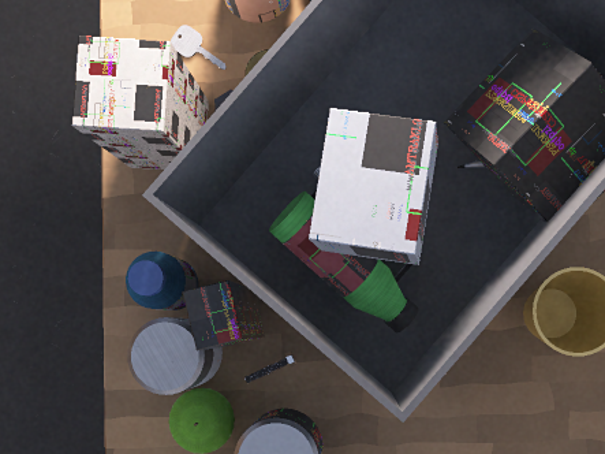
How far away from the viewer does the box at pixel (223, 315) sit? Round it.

76 centimetres

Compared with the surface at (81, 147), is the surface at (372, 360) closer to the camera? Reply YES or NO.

YES

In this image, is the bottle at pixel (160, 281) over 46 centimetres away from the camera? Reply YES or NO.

YES

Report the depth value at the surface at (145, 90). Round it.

77 centimetres

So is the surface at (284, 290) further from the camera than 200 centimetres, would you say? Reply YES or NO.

NO

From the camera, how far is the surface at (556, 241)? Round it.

72 centimetres

